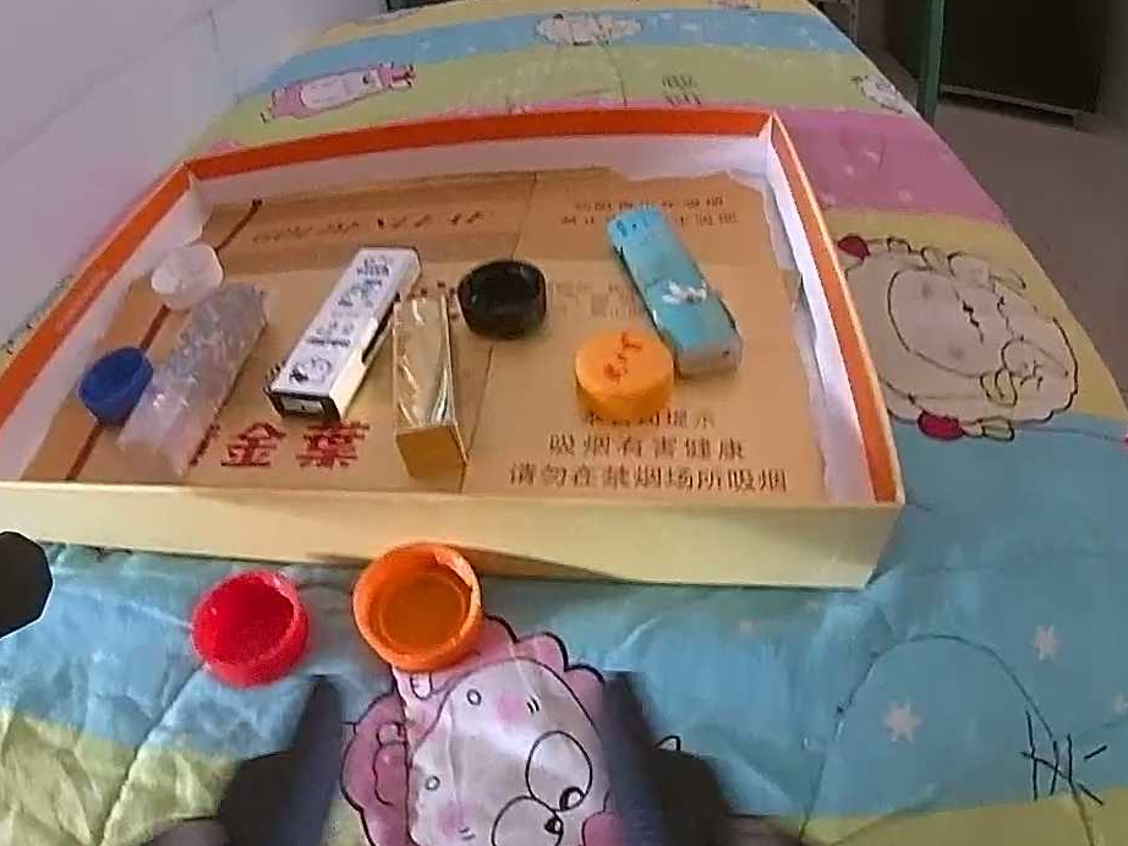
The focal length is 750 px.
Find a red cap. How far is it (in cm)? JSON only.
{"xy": [248, 609], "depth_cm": 18.9}
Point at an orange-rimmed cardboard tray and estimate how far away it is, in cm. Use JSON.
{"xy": [842, 355], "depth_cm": 19.9}
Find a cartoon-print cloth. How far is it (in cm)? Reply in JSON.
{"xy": [976, 649], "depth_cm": 15.5}
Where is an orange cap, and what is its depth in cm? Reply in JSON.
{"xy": [420, 606], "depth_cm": 18.6}
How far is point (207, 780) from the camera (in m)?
0.168
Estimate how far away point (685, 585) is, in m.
0.181
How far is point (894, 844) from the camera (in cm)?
13.2
